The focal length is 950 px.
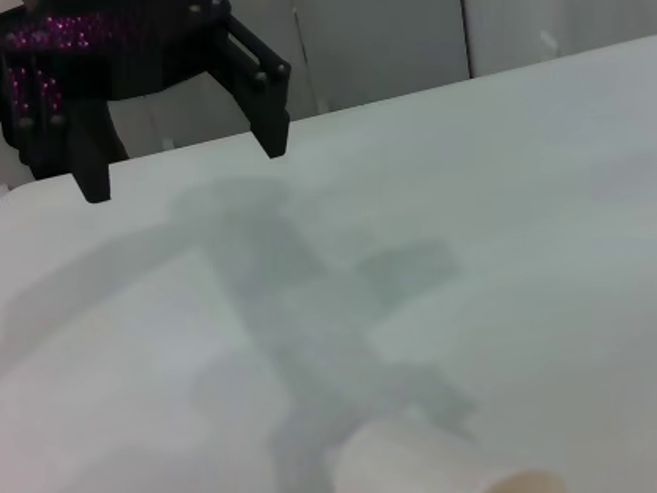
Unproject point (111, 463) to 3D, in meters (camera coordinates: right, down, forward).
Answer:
(-0.112, 0.113, 0.505)

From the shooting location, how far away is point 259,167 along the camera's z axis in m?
0.759

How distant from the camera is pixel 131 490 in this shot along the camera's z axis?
0.487 metres

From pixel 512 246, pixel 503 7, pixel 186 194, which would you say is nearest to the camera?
pixel 512 246

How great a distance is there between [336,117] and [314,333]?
294mm

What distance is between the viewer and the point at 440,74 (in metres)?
2.096

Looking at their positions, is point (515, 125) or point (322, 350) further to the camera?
point (515, 125)

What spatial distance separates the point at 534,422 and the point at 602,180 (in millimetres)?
246

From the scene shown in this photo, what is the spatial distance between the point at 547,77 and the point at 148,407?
1.518ft

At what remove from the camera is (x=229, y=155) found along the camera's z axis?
787 millimetres

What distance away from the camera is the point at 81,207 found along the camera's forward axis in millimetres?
749

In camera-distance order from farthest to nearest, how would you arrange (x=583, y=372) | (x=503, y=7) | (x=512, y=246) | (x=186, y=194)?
(x=503, y=7) → (x=186, y=194) → (x=512, y=246) → (x=583, y=372)

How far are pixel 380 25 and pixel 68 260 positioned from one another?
1.446 m

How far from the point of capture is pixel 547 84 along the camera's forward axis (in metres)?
0.806

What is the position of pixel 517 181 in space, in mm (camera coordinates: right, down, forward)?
(136, -47, 678)

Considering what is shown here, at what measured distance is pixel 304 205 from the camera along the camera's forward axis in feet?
2.290

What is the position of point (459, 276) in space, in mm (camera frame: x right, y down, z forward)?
(82, 19, 594)

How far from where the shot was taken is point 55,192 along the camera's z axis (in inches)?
30.56

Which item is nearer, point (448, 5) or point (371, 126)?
point (371, 126)

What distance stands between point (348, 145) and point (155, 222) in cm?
16.6

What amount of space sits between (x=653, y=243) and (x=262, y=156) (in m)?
0.323

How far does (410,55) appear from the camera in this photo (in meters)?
2.064

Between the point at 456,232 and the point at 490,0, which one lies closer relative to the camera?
the point at 456,232
